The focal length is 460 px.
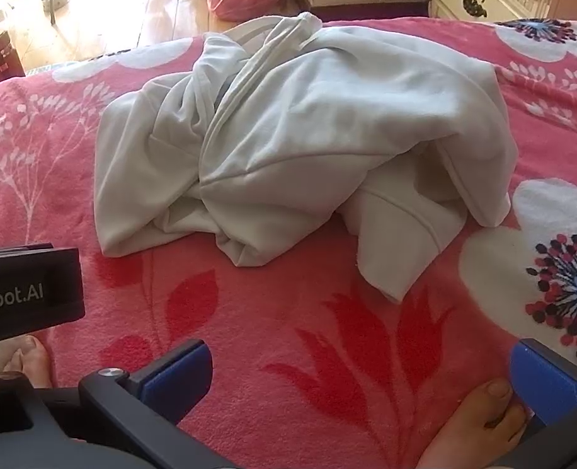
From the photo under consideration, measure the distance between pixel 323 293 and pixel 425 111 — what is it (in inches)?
5.96

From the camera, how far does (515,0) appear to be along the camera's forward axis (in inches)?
34.11

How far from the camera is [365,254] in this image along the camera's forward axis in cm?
33.7

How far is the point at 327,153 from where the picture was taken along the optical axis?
319mm

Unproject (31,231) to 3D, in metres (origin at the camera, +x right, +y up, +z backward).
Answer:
(-0.245, 0.002, -0.398)

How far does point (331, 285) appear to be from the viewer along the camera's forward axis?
0.353 metres

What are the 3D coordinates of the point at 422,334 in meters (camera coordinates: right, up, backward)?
(0.096, -0.073, -0.328)

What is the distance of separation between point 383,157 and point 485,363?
0.543 feet

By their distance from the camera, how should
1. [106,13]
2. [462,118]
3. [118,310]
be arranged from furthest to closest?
1. [106,13]
2. [118,310]
3. [462,118]

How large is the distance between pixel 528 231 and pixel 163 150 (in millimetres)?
319

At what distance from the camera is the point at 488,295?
0.336 meters

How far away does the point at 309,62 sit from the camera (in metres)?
0.371

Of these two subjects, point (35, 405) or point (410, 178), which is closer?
point (35, 405)

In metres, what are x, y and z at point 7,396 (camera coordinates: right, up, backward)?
(-0.058, -0.032, -0.079)

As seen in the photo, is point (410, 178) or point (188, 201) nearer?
point (410, 178)

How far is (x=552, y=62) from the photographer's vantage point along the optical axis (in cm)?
51.5

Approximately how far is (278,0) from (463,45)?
3.993ft

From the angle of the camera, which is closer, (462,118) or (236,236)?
(462,118)

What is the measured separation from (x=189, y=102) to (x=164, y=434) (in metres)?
0.358

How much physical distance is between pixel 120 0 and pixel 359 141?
1.951 meters

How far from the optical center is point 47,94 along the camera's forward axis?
51.3 centimetres

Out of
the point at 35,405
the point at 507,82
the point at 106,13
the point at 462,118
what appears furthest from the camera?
the point at 106,13

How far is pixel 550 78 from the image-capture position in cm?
49.1
